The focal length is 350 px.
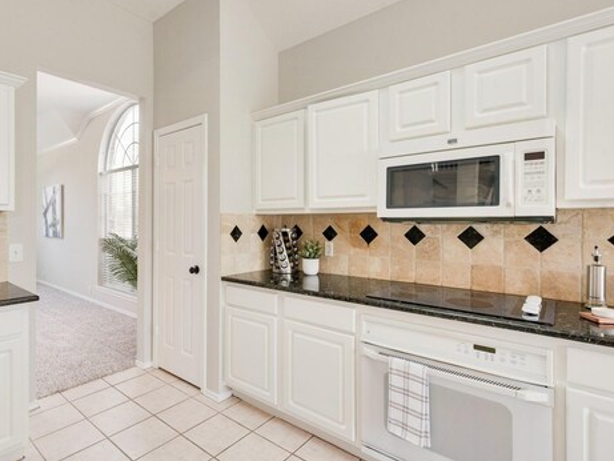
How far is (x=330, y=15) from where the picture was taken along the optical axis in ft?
9.08

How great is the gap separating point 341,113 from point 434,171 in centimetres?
71

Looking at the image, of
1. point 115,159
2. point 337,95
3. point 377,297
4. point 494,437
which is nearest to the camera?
point 494,437

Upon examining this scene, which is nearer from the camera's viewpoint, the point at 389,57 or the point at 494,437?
the point at 494,437

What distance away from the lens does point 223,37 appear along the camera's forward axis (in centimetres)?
259

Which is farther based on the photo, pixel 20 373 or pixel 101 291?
pixel 101 291

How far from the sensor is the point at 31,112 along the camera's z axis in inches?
87.8

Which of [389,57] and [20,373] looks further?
[389,57]

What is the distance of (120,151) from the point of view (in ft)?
16.1

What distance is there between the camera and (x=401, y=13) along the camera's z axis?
8.47 feet

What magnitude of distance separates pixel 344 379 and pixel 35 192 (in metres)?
2.44

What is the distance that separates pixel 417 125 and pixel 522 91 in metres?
0.49

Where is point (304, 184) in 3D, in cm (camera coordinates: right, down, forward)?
(-4, -33, 256)

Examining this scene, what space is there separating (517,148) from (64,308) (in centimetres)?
561

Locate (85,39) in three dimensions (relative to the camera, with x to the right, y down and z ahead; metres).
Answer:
(-1.78, -1.54, 2.58)

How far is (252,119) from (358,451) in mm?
2403

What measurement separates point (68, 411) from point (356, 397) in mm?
2000

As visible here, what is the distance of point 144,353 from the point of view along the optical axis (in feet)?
10.1

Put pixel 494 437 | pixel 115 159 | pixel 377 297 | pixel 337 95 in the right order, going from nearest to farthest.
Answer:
pixel 494 437 → pixel 377 297 → pixel 337 95 → pixel 115 159

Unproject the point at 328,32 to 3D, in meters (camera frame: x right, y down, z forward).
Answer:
(0.16, -1.62, 2.89)

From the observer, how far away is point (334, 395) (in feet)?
6.89

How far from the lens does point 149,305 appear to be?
3.10 m

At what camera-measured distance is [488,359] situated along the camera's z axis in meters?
1.67
